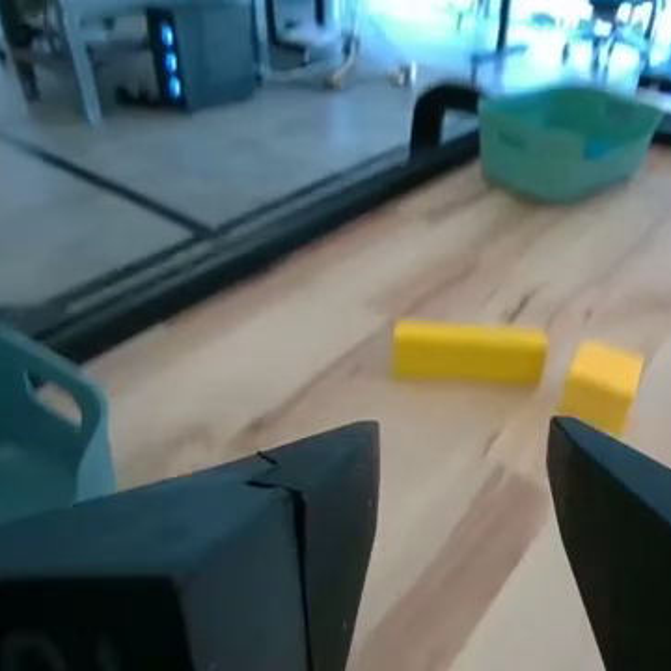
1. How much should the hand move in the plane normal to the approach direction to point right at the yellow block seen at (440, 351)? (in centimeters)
Right by 0.6 centimeters and down by 5.1 centimeters.
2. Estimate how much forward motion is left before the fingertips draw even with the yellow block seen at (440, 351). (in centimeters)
18.2 centimeters.
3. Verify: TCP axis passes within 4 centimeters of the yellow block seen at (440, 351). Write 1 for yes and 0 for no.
0
